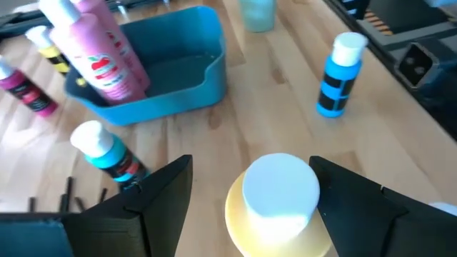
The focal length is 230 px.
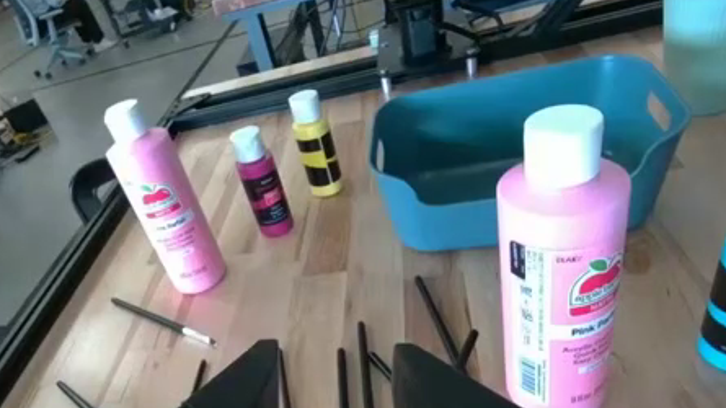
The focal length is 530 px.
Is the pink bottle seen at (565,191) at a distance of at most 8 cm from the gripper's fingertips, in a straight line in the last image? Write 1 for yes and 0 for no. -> 0
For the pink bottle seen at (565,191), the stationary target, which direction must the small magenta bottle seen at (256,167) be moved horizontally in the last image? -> Right.
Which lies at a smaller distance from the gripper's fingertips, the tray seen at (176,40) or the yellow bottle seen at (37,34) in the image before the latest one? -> The tray.
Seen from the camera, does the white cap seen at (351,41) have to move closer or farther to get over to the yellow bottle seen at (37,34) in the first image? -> Farther.
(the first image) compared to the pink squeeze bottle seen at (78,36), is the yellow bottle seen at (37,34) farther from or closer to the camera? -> Farther.
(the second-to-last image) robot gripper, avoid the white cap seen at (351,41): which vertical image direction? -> Down.
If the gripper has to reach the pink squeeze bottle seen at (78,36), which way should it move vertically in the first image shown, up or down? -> Up.
